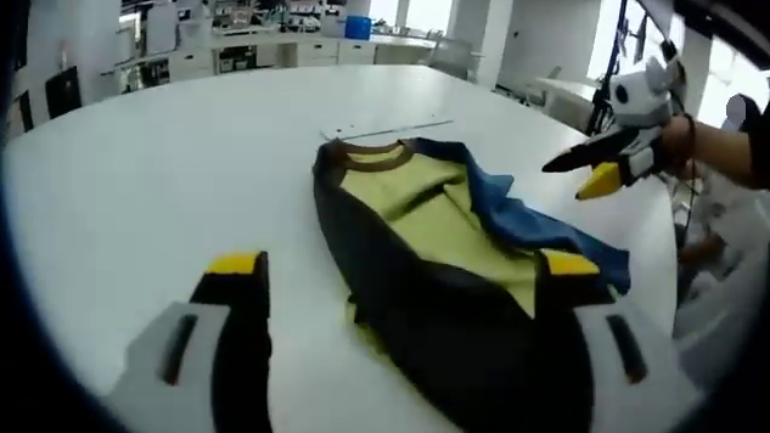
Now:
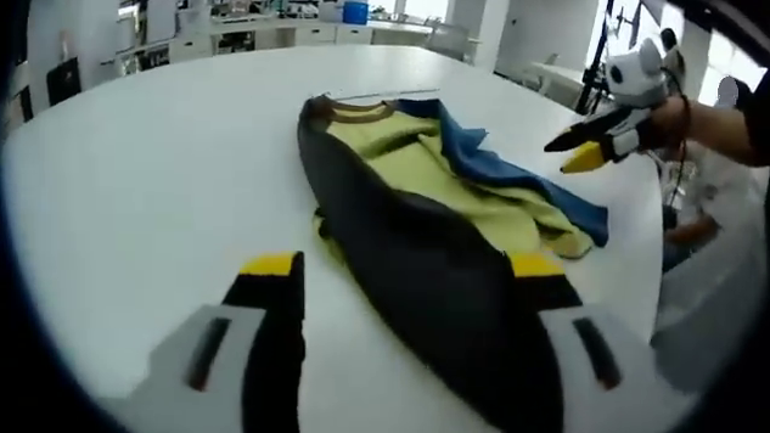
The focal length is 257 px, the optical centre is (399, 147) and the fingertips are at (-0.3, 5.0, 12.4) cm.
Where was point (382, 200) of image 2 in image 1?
[414, 276]
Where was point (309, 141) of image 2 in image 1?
[328, 203]
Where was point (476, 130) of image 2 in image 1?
[502, 177]
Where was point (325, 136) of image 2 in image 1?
[343, 196]
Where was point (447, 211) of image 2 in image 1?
[481, 281]
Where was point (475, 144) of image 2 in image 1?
[502, 194]
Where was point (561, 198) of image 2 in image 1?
[587, 245]
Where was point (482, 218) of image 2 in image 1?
[516, 284]
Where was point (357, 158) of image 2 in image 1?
[380, 223]
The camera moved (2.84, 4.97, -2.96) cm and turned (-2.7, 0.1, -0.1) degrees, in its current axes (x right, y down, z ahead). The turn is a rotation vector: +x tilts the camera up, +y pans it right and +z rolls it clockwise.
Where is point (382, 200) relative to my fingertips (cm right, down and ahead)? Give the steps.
In image 1: (414, 276)
Lens distortion: too large to triangulate
Depth by eye ≈ 20.3 cm
Right of the camera = (x - centre x) × depth / focal length = (382 - 399) × 20.3 / 257 = -1.3 cm
Down from the camera = (y - centre y) × depth / focal length = (200 - 147) × 20.3 / 257 = 4.2 cm
From the fingertips = (right, down, depth) - fingertips = (-1.3, 4.2, 20.3) - (-0.3, 5.0, 12.4) = (-1.0, -0.8, 7.9) cm
Between the fingers? no
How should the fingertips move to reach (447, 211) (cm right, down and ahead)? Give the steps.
In image 1: (481, 281)
Lens distortion: too large to triangulate
Depth by eye ≈ 20.7 cm
Right of the camera ≈ 4.0 cm
Down from the camera ≈ 5.3 cm
From the fingertips = (right, down, depth) - fingertips = (4.0, 5.3, 20.7) - (-0.3, 5.0, 12.4) = (4.3, 0.3, 8.3) cm
Between the fingers? no
